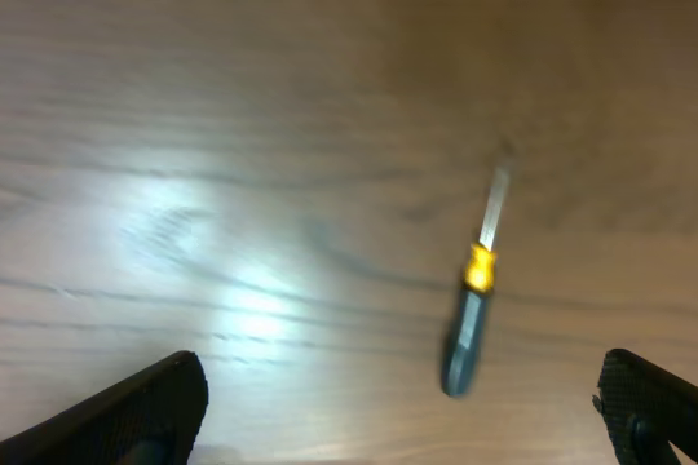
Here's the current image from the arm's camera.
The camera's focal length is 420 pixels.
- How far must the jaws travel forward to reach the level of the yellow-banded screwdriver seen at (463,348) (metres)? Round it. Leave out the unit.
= 0.12
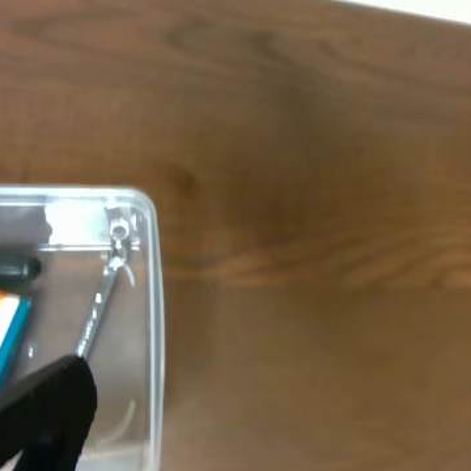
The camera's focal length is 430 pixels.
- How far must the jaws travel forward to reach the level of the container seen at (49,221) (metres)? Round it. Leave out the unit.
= 0.20
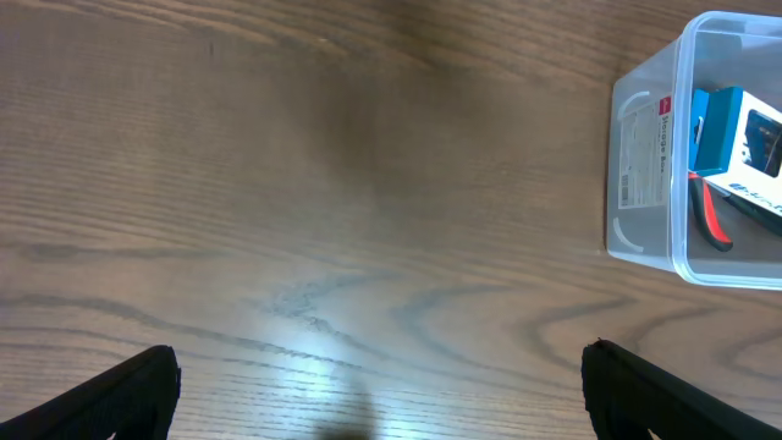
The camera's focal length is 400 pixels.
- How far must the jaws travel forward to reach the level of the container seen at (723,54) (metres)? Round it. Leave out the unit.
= 0.26
